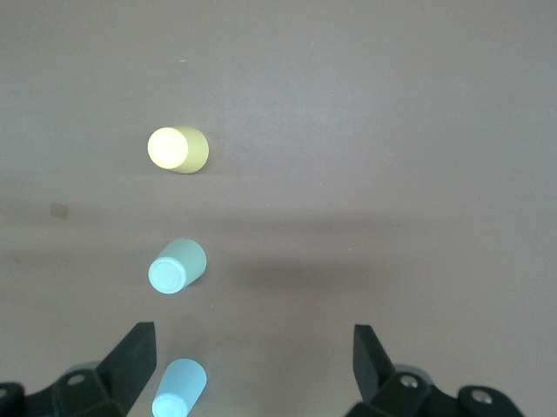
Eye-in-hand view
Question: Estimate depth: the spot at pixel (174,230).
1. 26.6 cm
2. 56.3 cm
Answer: 2.

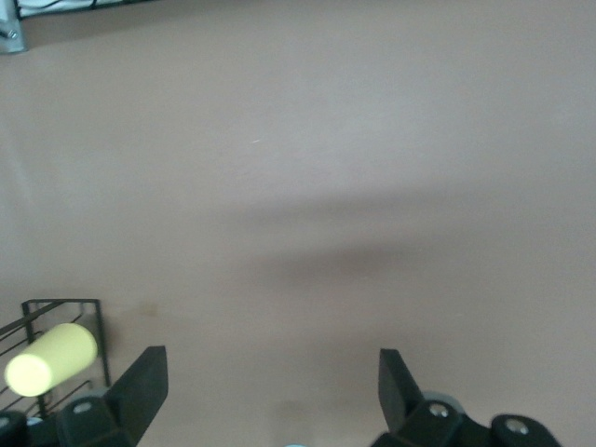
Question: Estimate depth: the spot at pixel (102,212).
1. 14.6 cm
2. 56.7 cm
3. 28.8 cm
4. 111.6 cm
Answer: 2.

